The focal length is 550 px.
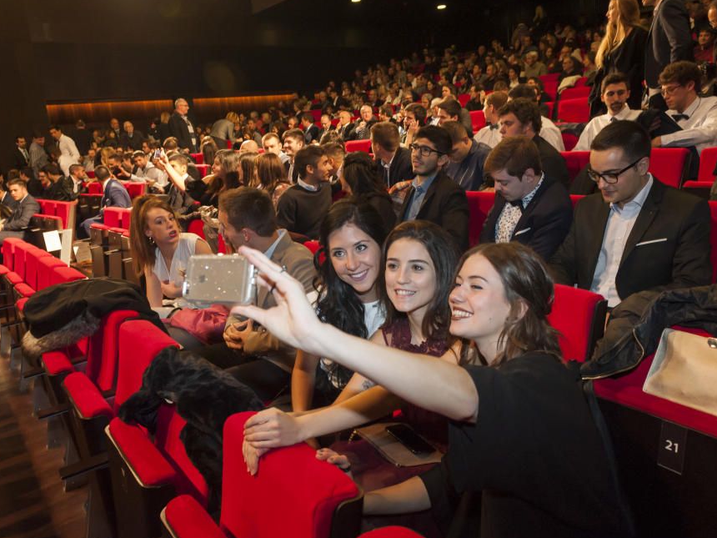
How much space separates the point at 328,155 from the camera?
468 cm

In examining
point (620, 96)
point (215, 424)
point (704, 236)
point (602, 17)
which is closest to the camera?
point (215, 424)

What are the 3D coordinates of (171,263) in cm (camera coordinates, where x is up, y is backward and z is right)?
(3, -317, -107)

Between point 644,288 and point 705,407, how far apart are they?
1092 millimetres

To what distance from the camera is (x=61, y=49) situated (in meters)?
11.9

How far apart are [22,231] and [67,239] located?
201 cm

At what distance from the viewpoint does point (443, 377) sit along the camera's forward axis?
0.84 m

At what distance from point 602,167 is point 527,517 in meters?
1.58

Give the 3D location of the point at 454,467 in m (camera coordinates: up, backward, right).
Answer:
(-0.32, -0.89, 0.16)

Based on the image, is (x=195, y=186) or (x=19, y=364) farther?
(x=195, y=186)

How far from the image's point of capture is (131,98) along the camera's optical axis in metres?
13.1

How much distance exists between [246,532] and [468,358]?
2.06 ft

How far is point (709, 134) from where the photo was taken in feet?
10.5

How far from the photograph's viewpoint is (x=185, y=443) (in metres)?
1.43

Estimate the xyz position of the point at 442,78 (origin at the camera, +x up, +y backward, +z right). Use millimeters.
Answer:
(3365, -9714, 1484)

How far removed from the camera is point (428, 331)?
5.27 ft

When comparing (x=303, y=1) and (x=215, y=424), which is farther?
(x=303, y=1)

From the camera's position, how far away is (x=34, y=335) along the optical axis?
235cm

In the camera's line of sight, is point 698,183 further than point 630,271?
Yes

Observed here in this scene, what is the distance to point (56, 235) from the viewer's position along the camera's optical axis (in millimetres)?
5289

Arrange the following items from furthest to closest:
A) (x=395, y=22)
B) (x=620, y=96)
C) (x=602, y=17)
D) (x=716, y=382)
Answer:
(x=395, y=22)
(x=602, y=17)
(x=620, y=96)
(x=716, y=382)

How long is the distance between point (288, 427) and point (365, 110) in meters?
6.27

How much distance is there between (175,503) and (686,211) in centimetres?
199
